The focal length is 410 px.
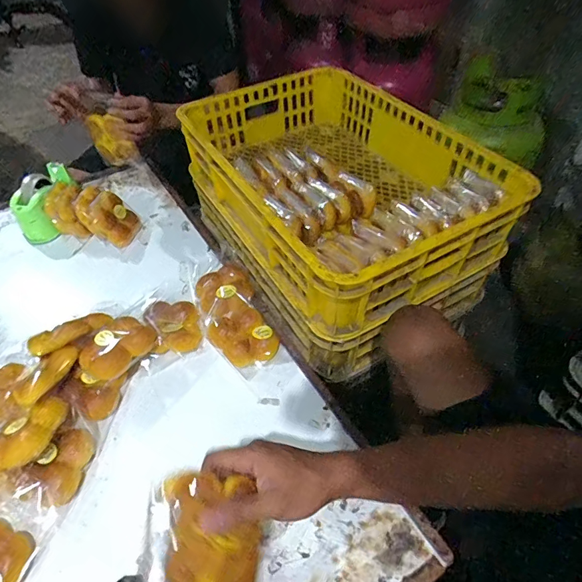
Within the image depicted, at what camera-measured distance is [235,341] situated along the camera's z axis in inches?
28.61

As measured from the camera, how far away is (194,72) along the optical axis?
1.145m

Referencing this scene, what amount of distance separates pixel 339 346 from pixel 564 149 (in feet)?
2.631

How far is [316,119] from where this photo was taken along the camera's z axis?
1028 millimetres

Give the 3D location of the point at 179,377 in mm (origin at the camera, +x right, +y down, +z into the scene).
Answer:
(-198, 154, 727)

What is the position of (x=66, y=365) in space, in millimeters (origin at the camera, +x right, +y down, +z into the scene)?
(-374, 124, 678)

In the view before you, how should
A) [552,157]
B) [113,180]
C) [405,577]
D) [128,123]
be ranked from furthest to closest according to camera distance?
1. [113,180]
2. [552,157]
3. [128,123]
4. [405,577]

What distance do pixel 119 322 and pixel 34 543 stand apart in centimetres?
34.2

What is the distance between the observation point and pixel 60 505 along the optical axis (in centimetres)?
59.0

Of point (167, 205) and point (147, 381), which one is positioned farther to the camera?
point (167, 205)

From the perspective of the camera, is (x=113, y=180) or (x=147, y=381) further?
(x=113, y=180)

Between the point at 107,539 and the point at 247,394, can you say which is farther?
the point at 247,394

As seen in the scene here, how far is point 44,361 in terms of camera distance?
69.0 cm

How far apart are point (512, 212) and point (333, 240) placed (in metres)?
0.278

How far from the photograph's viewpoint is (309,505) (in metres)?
0.371

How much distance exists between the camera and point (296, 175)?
0.731 meters

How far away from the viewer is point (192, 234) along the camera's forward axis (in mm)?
971

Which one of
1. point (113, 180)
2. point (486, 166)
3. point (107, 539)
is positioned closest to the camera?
point (107, 539)

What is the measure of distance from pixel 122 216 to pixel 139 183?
8.12 inches

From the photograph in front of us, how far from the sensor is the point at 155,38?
1.107 metres

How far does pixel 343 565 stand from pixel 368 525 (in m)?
0.059

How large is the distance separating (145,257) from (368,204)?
1.712 feet

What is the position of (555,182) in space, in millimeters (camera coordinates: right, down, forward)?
(734, -301, 1131)
